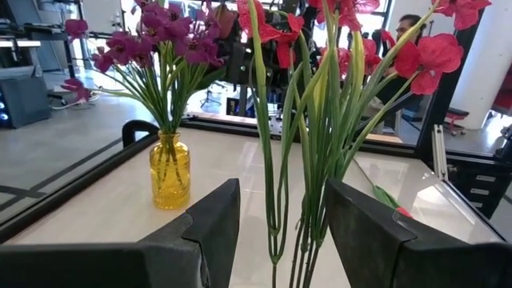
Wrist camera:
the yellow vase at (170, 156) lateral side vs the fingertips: Left.
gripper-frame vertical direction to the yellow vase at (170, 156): Down.
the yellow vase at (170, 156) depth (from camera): 410 mm.
